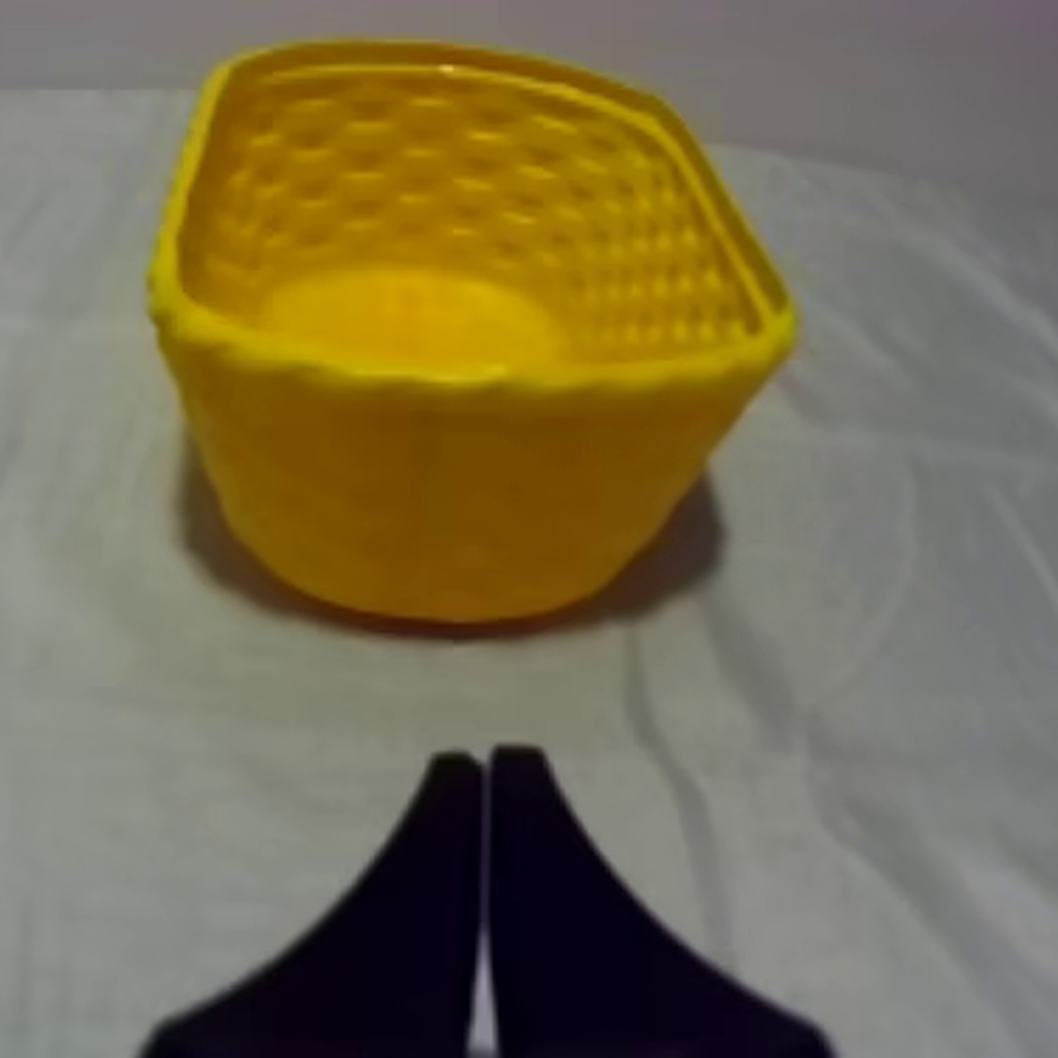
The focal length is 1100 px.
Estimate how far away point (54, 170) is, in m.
0.498
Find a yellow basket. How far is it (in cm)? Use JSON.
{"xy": [474, 313], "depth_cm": 45.3}
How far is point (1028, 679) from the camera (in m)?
0.363
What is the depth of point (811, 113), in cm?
62.9
